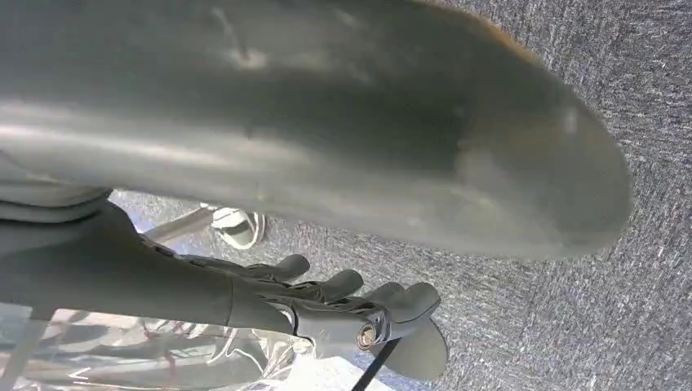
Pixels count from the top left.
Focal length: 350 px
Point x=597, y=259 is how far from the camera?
Depth: 50.1 centimeters.
